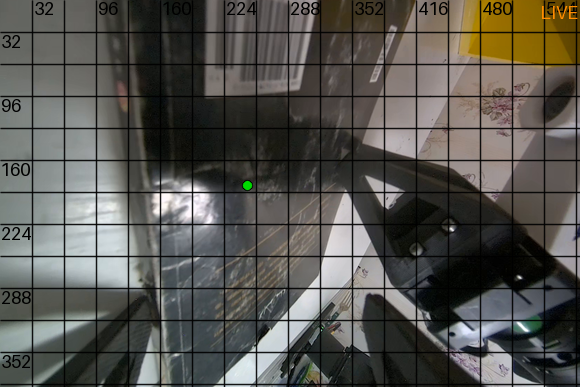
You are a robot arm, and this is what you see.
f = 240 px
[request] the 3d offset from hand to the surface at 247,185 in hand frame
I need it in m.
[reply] left 0.004 meters, up 0.044 meters, forward 0.017 meters
